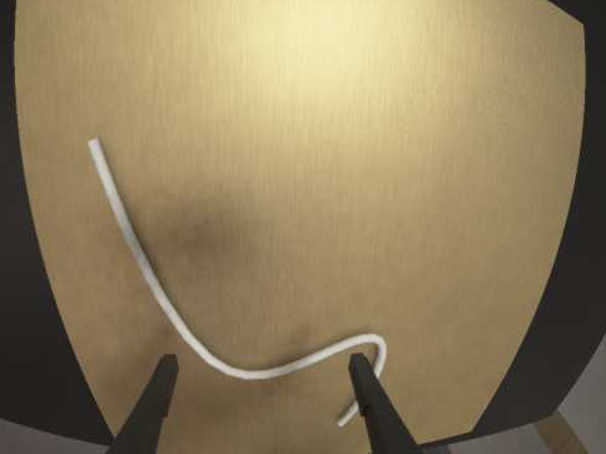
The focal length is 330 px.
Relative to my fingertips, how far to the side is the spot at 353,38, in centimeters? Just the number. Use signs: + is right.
4.4
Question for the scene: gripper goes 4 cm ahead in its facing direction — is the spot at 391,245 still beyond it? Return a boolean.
True
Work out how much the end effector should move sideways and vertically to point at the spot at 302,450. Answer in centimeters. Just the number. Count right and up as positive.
[3.8, -17.0]
